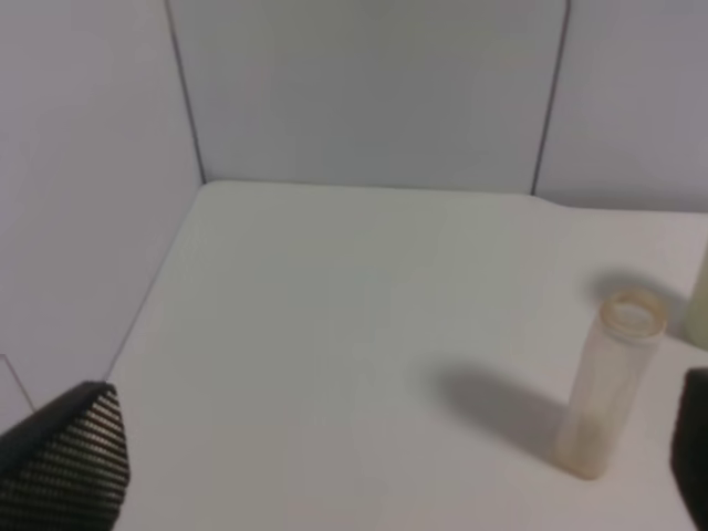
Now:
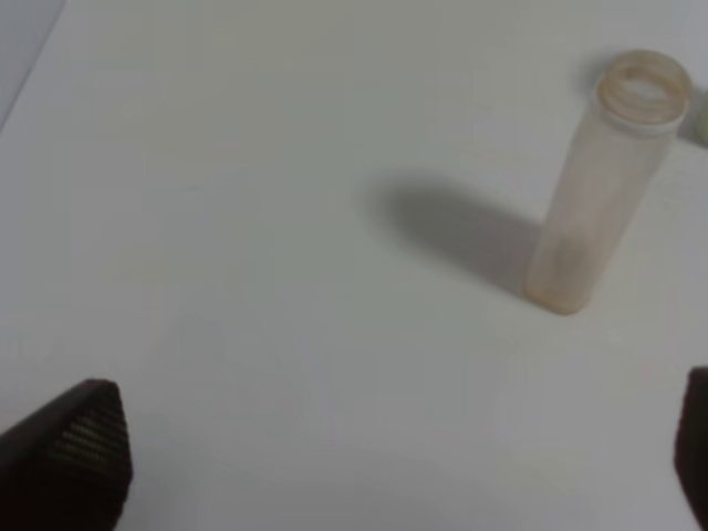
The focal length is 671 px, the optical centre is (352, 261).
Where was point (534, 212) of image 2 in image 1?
[558, 393]
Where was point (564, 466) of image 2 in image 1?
out of view
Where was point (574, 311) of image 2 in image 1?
[596, 476]
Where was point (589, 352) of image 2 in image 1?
[609, 511]
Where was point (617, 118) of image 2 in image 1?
[615, 332]
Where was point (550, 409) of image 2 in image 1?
out of view
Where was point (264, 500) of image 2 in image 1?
out of view
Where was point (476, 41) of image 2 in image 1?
[502, 252]
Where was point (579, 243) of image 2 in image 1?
[595, 421]
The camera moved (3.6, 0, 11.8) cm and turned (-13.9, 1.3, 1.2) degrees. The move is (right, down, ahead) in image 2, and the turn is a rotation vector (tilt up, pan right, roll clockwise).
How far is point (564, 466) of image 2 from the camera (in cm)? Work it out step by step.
Same point in image 1: out of view, so can't triangulate
Estimated depth ≈ 32.1 cm
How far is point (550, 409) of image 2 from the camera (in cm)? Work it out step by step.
Same point in image 1: out of view, so can't triangulate
Estimated depth ≈ 33.9 cm
